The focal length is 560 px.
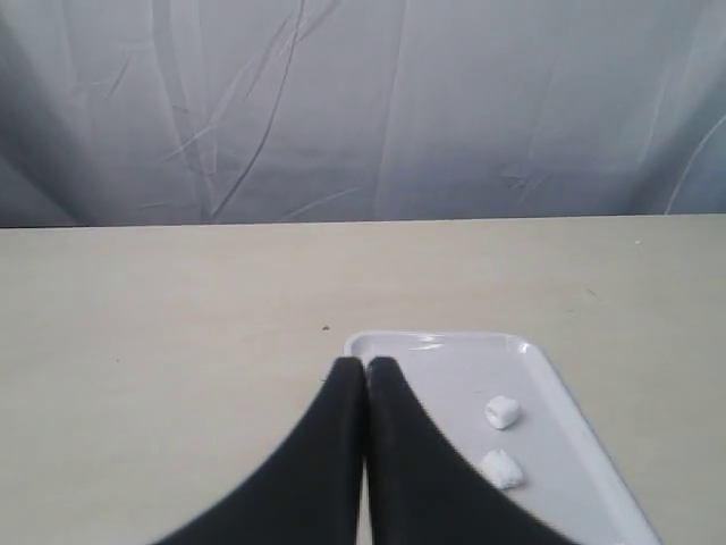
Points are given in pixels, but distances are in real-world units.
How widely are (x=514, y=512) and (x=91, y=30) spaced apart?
74.5cm

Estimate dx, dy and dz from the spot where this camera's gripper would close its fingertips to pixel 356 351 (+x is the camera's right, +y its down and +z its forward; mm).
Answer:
(-6, 65, 397)

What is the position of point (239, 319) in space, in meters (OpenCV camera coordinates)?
(-0.116, 0.069, 0.534)

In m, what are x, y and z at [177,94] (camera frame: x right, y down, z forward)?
(-0.238, -0.197, 0.726)

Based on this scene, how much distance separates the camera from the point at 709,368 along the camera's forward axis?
1.884 feet

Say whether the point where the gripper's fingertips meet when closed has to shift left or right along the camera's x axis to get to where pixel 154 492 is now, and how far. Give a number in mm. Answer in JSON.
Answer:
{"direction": "left", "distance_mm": 139}

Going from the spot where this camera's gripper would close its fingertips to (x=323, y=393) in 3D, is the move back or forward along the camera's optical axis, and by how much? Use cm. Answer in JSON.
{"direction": "back", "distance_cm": 2.1}

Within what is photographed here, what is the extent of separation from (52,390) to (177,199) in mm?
419

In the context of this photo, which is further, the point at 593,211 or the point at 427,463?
the point at 593,211

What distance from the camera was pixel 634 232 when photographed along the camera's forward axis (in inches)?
33.31

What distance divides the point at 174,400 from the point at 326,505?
411 mm

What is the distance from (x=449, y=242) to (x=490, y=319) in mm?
159

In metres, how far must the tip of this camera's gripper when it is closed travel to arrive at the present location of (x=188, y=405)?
0.359

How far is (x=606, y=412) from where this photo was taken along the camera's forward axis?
0.495m

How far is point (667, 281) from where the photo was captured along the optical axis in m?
0.728

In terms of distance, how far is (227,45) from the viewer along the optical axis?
0.707m

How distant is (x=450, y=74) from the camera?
0.800 m

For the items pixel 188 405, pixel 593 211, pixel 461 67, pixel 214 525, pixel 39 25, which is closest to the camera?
pixel 214 525

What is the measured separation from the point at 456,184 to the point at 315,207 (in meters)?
0.232

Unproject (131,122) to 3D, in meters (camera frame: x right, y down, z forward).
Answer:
(-0.301, -0.163, 0.735)

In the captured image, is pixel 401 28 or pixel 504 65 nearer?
pixel 401 28

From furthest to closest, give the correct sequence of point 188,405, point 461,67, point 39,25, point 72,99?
1. point 461,67
2. point 72,99
3. point 39,25
4. point 188,405

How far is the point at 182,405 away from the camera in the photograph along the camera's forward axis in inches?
17.23

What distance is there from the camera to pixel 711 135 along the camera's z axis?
37.66 inches

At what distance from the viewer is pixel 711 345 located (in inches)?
24.14

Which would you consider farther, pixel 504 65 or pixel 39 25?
pixel 504 65

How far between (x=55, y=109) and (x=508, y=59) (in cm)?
61.4
